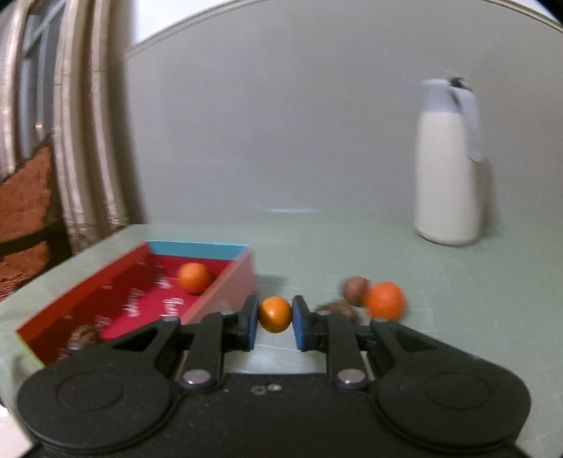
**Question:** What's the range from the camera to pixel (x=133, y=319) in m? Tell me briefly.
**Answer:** Maybe 0.265 m.

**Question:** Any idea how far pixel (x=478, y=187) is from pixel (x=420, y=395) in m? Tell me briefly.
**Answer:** Roughly 0.400 m in a straight line.

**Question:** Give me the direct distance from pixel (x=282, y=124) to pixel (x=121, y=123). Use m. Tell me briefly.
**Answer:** Close to 0.514 m.

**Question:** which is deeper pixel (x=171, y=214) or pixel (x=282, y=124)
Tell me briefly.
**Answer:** That's pixel (x=171, y=214).

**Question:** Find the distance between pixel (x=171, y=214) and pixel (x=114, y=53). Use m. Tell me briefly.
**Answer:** I get 0.594 m.

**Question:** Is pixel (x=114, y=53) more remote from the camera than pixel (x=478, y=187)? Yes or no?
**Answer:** yes

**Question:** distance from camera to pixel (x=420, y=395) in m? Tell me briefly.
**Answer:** Looks like 0.045 m.

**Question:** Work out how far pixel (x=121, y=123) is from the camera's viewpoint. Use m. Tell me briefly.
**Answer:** Looks like 0.644 m.

